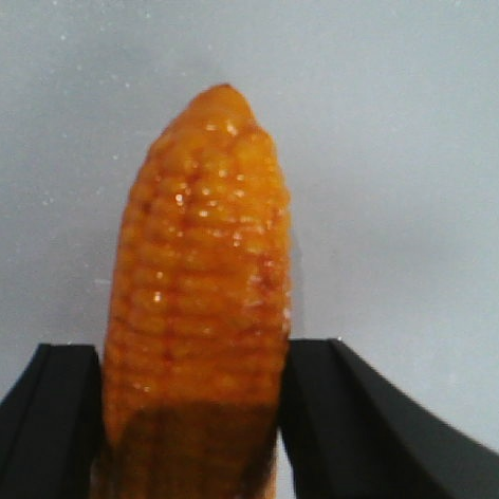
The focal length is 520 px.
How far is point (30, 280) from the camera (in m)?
0.145
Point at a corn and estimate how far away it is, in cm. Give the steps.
Pixel: (198, 327)
Endpoints: (112, 290), (288, 307)
Apparent size = sqrt((288 - 112)**2 + (307 - 290)**2) = 177 px
Actual size ~ 3.5 cm
Depth = focal length * actual size / apparent size = 520 * 3.5 / 177 = 10.3 cm
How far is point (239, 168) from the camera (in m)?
0.102
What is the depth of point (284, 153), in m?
0.138
